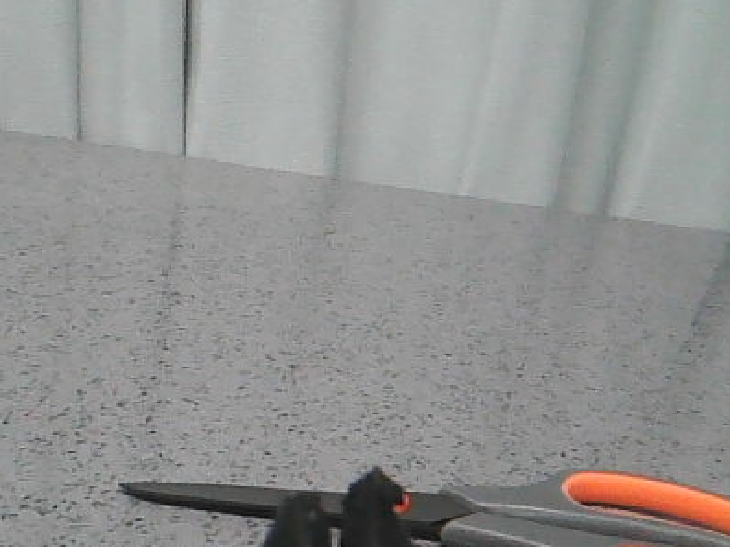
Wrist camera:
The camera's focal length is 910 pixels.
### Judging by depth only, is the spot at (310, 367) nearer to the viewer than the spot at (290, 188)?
yes

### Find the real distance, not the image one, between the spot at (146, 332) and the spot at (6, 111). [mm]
320 millimeters

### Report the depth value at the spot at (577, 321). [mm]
459 millimeters

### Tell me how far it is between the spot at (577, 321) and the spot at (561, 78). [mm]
229 millimeters

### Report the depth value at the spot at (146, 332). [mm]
373 millimeters

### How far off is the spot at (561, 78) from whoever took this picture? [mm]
625 millimeters

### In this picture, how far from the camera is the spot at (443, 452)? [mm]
321 millimeters

